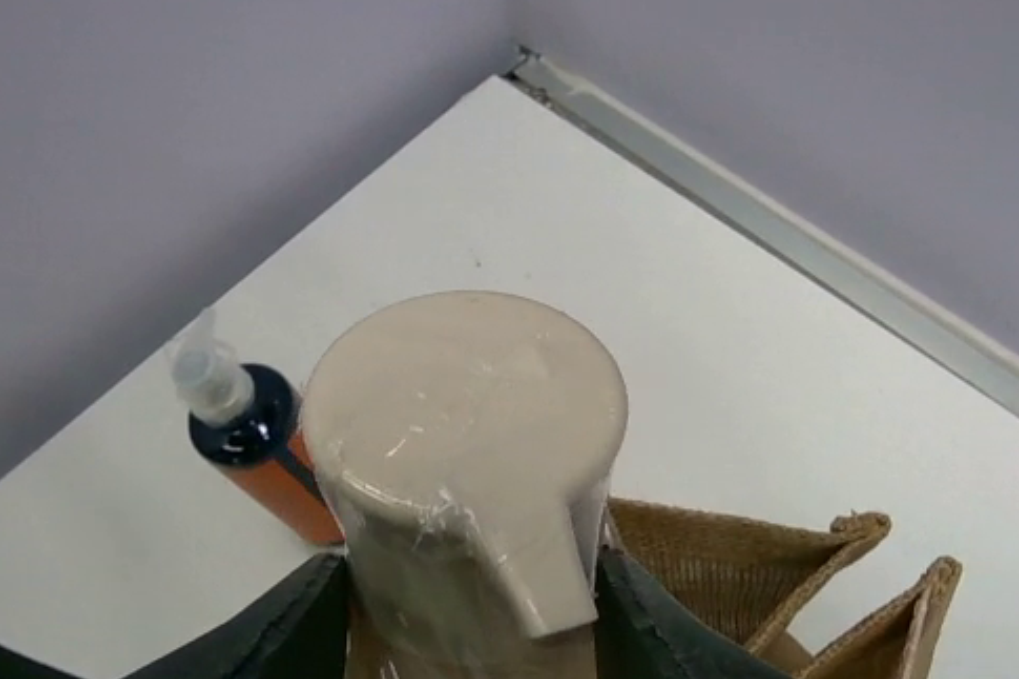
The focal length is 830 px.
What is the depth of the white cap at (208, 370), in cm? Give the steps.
Physical span ≈ 2.8 cm
Endpoints: (177, 388), (234, 356)
Span in pixels = √((234 − 177)² + (388 − 356)²) = 65 px
Distance = focal length × physical span ÷ span in pixels = 830 × 2.8 ÷ 65 = 35.8 cm
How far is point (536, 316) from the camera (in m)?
0.13
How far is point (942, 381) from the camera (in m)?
0.49
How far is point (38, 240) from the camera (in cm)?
53.0
